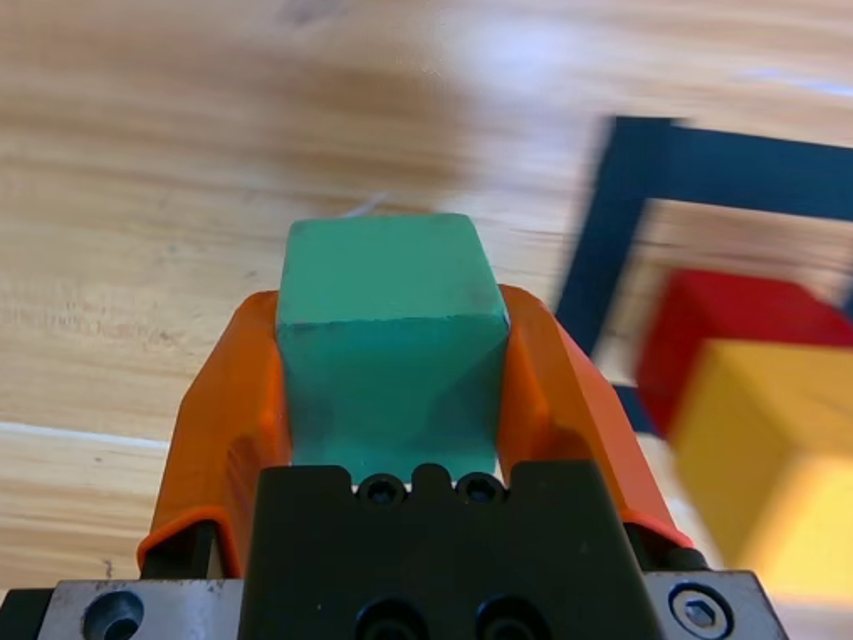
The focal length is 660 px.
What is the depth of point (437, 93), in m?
0.17
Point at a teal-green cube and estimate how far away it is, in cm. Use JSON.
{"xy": [390, 308], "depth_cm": 11.9}
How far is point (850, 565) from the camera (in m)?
0.13
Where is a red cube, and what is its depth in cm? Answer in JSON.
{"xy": [707, 304], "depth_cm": 17.0}
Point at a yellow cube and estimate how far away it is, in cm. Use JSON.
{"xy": [778, 434], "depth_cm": 12.7}
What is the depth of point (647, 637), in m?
0.06
